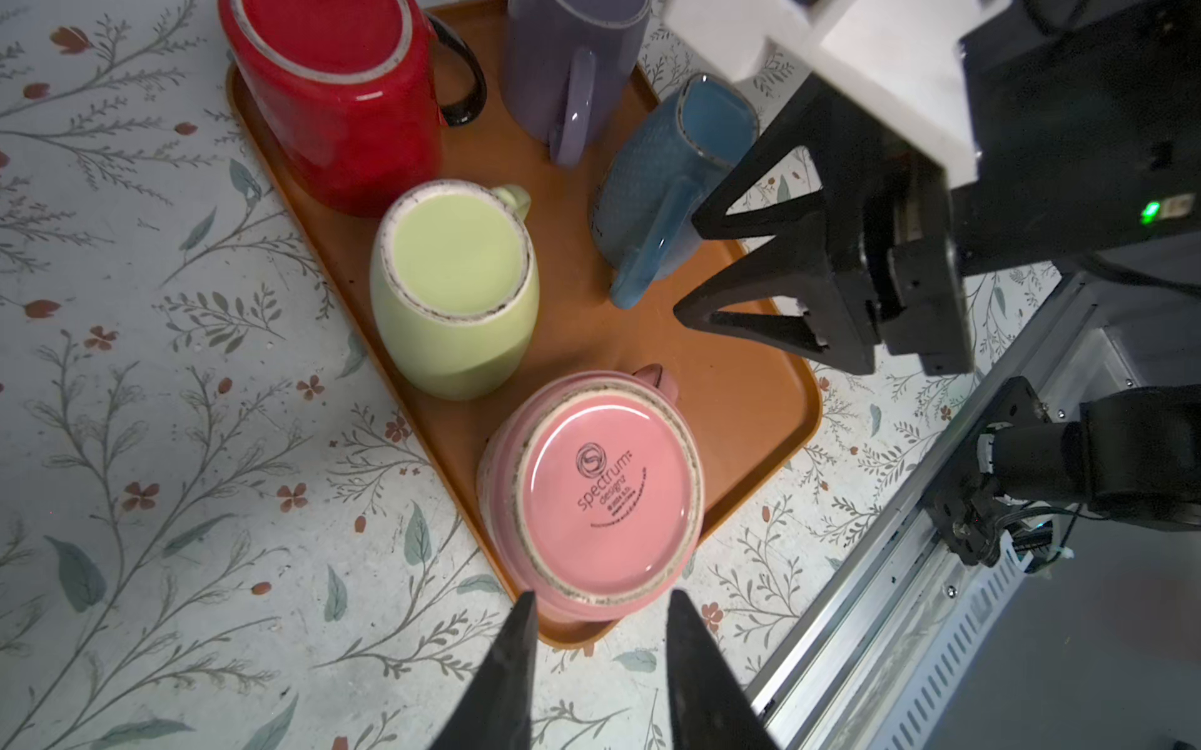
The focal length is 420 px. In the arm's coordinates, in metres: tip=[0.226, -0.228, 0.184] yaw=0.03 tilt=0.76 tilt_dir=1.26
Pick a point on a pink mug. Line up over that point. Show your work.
Pink mug: at (590, 482)
Spot straight below the gripper: (550, 574)
Gap right in the picture ≈ 0.015 m
Gap up in the picture ≈ 0.029 m
Picture right, in the arm's axes = (cos(yaw), sin(yaw)) = (cos(0.03), sin(0.03)) = (1.000, 0.030)
Picture up, in the arm's axes = (-sin(yaw), cos(yaw)) = (-0.030, 1.000)
Move = gap right × picture right + gap up × picture up = 0.015 × (1.000, 0.030) + 0.029 × (-0.030, 1.000) = (0.014, 0.029) m
Target = tip + move = (0.226, -0.228) + (0.014, 0.029) = (0.240, -0.199) m
Length of the move = √(0.014² + 0.029²) = 0.032 m
Lined up to begin with (within 0.02 m)? 0.032 ≥ 0.02, so no
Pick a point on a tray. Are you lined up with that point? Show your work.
Tray: at (748, 389)
Spot straight below the gripper: (550, 574)
Gap right in the picture ≈ 0.175 m
Gap up in the picture ≈ 0.095 m
Picture right, in the arm's axes = (cos(yaw), sin(yaw)) = (cos(0.03), sin(0.03)) = (1.000, 0.030)
Picture up, in the arm's axes = (-sin(yaw), cos(yaw)) = (-0.030, 1.000)
Move = gap right × picture right + gap up × picture up = 0.175 × (1.000, 0.030) + 0.095 × (-0.030, 1.000) = (0.172, 0.100) m
Target = tip + move = (0.226, -0.228) + (0.172, 0.100) = (0.398, -0.128) m
Length of the move = √(0.172² + 0.100²) = 0.199 m
Lined up (within 0.02 m)? 0.199 ≥ 0.02, so no
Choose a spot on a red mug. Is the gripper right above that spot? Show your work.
Red mug: at (335, 69)
Spot straight below the gripper: (550, 574)
Gap right in the picture ≈ -0.093 m
Gap up in the picture ≈ 0.191 m
Picture right, in the arm's axes = (cos(yaw), sin(yaw)) = (cos(0.03), sin(0.03)) = (1.000, 0.030)
Picture up, in the arm's axes = (-sin(yaw), cos(yaw)) = (-0.030, 1.000)
Move = gap right × picture right + gap up × picture up = -0.093 × (1.000, 0.030) + 0.191 × (-0.030, 1.000) = (-0.099, 0.188) m
Target = tip + move = (0.226, -0.228) + (-0.099, 0.188) = (0.127, -0.040) m
Length of the move = √((-0.099)² + 0.188²) = 0.212 m
Lined up (within 0.02 m)? 0.212 ≥ 0.02, so no
